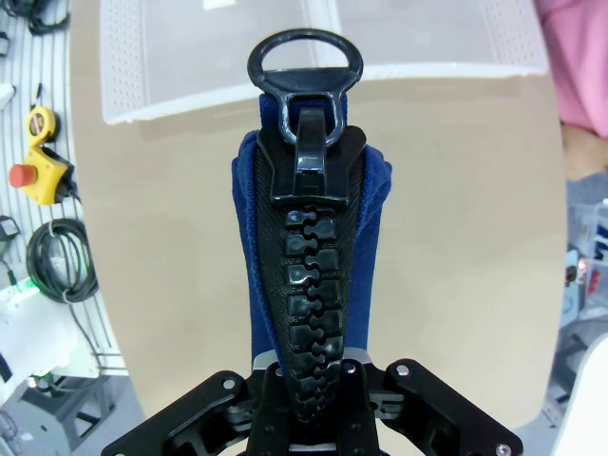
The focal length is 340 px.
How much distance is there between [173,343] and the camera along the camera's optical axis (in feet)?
1.273

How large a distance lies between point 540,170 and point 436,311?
21.2 cm

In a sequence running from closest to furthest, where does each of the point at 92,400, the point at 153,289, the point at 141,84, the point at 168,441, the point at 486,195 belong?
the point at 168,441, the point at 141,84, the point at 486,195, the point at 153,289, the point at 92,400

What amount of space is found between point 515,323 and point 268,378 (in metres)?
0.402

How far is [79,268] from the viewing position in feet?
1.598

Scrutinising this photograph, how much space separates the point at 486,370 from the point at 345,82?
43.0cm

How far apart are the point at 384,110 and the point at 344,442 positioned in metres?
0.324

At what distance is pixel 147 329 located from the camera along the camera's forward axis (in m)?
0.385

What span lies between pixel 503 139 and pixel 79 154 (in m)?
0.494

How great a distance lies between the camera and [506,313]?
376 millimetres

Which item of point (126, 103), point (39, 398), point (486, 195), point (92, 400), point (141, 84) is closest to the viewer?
point (126, 103)

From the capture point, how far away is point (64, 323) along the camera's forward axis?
48.6cm

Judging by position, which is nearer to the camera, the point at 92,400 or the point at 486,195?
the point at 486,195

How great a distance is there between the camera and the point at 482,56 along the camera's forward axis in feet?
1.037

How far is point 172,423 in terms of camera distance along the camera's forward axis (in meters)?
0.081

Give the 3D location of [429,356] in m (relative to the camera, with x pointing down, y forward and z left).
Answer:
(0.149, 0.386, -0.153)

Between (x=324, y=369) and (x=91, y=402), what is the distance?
1796mm

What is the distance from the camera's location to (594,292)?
125.7cm

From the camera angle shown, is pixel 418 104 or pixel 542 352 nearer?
pixel 418 104

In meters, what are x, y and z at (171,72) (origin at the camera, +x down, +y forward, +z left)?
(-0.174, 0.326, 0.143)

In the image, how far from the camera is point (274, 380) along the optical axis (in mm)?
100

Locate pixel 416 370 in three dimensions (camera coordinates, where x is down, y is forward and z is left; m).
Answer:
(0.043, 0.102, -0.036)

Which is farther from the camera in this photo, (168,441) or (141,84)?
(141,84)
